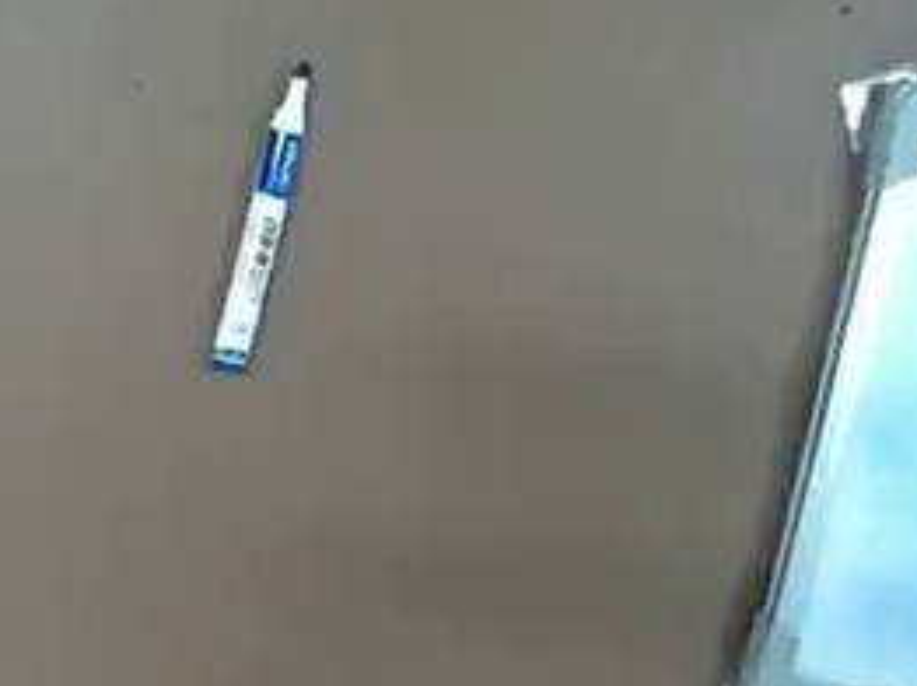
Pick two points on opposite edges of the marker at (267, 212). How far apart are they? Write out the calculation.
Actual size ≈ 13.7 cm
Endpoints: (226, 372), (306, 64)
Apparent size = √((306 − 226)² + (372 − 64)²) = 318 px
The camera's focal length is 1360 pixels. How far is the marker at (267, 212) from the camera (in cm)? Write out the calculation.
Depth = focal length × actual size ÷ apparent size = 1360 × 13.7 ÷ 318 = 58.6 cm
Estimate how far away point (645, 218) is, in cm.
60.7
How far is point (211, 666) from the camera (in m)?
0.643
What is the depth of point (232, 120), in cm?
59.1
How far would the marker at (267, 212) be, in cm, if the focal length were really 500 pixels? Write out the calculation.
Depth = focal length × actual size ÷ apparent size = 500 × 13.7 ÷ 318 = 21.5 cm
